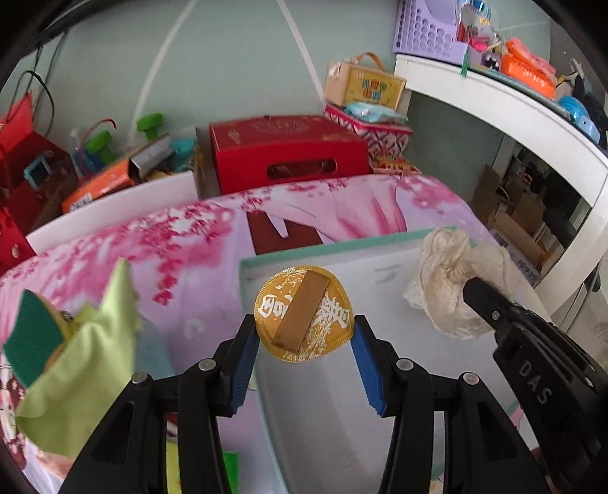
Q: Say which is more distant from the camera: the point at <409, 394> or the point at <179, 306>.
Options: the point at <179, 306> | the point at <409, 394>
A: the point at <179, 306>
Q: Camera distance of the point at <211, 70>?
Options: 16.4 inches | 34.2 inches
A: 16.4 inches
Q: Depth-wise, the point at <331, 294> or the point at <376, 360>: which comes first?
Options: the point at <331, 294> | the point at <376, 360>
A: the point at <376, 360>
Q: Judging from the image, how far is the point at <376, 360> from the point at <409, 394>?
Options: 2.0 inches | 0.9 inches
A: 0.9 inches
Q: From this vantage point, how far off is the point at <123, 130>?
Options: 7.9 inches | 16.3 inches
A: 16.3 inches
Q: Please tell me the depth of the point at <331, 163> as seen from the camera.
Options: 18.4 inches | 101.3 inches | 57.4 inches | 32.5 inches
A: 18.4 inches
